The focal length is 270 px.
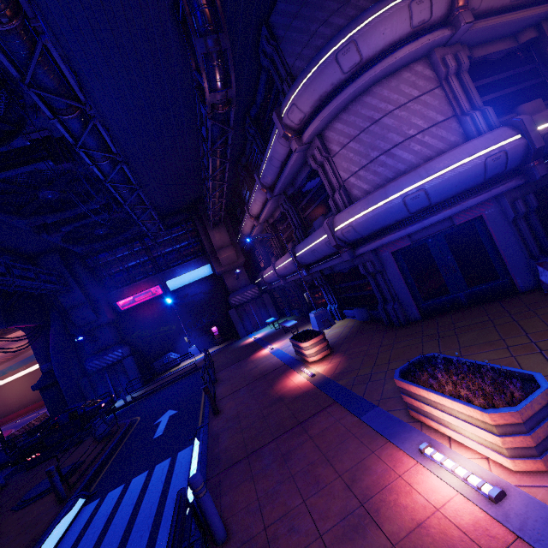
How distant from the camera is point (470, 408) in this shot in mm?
3586

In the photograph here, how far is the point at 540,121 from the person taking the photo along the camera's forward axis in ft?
25.1

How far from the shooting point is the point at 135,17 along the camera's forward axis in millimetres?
8539

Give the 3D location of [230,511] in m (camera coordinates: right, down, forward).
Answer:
(-0.77, 4.23, 4.88)

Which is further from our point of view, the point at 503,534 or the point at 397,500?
the point at 397,500

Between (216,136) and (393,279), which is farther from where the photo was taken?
(216,136)

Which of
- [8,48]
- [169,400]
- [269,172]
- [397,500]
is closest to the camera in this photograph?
[397,500]

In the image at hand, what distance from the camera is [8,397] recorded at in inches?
2244

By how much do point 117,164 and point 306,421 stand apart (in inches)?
455

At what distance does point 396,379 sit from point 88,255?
84.9 feet

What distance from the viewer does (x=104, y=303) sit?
24.0 m

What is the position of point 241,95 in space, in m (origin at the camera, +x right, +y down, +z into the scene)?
(-1.67, -9.04, 13.88)

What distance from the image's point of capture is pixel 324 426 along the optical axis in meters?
6.11

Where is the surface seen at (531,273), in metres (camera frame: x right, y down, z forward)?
(7.61, -0.01, 8.10)

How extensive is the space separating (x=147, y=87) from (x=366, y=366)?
43.6 ft

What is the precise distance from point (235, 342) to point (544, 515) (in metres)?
22.3

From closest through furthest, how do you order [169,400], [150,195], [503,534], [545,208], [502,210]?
[503,534] → [502,210] → [545,208] → [169,400] → [150,195]

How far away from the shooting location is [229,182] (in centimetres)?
2339

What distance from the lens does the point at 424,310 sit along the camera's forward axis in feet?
32.0

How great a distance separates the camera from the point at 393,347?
8555mm

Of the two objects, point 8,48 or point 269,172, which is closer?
point 8,48

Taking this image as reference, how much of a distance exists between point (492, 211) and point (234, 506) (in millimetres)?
10076

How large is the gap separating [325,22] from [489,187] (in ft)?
24.0
